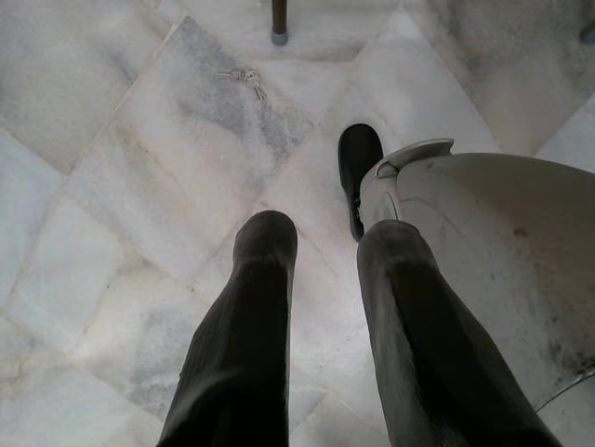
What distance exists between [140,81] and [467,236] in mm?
602

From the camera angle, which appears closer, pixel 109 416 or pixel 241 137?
pixel 241 137

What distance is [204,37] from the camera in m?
0.585

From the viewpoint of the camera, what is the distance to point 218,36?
1.918ft

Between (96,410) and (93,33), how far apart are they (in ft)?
2.170

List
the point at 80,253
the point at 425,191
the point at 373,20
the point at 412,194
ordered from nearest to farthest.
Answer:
the point at 425,191 < the point at 412,194 < the point at 373,20 < the point at 80,253

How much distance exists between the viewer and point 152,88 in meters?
0.600

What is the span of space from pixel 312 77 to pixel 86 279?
1.698ft

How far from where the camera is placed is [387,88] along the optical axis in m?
0.589

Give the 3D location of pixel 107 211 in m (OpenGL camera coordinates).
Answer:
(-0.328, 0.016, -0.635)

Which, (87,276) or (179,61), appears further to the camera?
(87,276)

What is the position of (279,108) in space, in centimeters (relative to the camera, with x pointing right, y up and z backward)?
(-3.3, 18.1, -60.0)

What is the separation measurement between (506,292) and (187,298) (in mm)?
611

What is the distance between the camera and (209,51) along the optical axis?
58.8 centimetres

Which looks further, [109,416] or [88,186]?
[109,416]

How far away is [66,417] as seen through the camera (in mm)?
701

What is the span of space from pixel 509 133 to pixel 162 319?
66.1 centimetres

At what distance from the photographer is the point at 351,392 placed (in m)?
0.674

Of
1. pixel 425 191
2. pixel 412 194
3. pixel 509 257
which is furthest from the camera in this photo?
pixel 412 194

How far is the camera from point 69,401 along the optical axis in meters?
0.696

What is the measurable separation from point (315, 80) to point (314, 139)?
9.1 cm

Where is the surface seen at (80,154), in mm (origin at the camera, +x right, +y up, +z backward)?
(-365, 112, -620)

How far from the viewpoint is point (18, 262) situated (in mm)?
653
